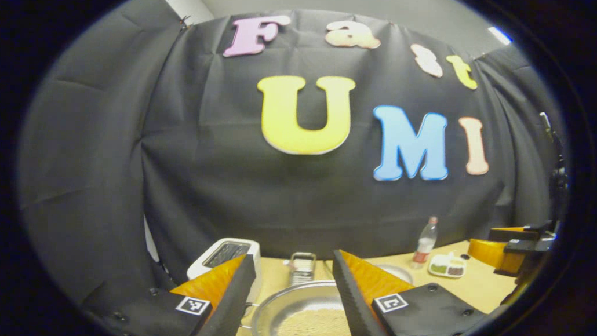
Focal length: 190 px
How far from the camera would you say the spot at (157, 101) is? No need to be exact. 58 centimetres
How far is the spot at (248, 178) from me, looking through this camera? No need to be exact. 62 centimetres
From this vantage point, how far off is the spot at (227, 153)? No need to be exact. 61 centimetres
Report the depth value at the spot at (323, 232). No need to be exact. 65 centimetres
How much distance separates the camera from the spot at (417, 169)? No need to be exact. 62 centimetres
distance camera the spot at (372, 120)
No need to be exact. 62 centimetres
Give an estimate of the distance between the spot at (157, 101) and the spot at (417, 169). No need to be exact. 113 centimetres
The spot at (313, 204) — depth? No need to be exact. 64 centimetres
